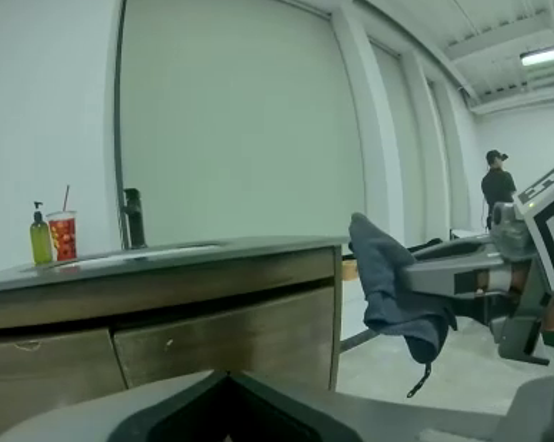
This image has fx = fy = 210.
I'm wondering how far the spot at pixel (399, 188) is from the spot at pixel (299, 425). (in mm) Leave out the unit. -> 1691
Would you say the spot at pixel (359, 354) or the spot at pixel (299, 425) is farther from the camera? -> spot at pixel (359, 354)
Identify whichever of the spot at pixel (220, 265) and the spot at pixel (347, 283) lies farther from the camera. -> spot at pixel (347, 283)
I need to know which is nearer the camera, the spot at pixel (399, 188) or the spot at pixel (63, 314). -> spot at pixel (63, 314)
how far is the spot at pixel (347, 283) from the spot at pixel (63, 314) in real life
(in mm) Leave out the unit. -> 1300
Compute the depth of the spot at pixel (386, 193) in camera coordinates. (in mm) Leave out the unit. -> 1422
